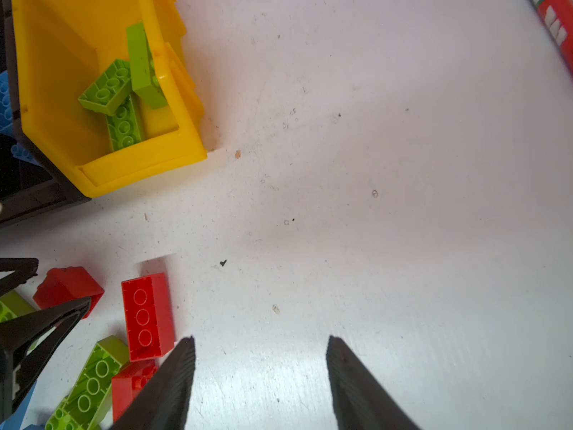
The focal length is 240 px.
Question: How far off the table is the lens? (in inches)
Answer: around 8.5 inches

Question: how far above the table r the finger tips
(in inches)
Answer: around 4.6 inches

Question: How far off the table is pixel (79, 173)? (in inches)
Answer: around 1.9 inches

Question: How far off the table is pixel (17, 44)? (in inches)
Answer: around 3.1 inches

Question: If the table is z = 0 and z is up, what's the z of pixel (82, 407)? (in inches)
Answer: around 0.8 inches

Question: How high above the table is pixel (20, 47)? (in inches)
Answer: around 3.1 inches

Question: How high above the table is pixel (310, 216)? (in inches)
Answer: around 0.0 inches

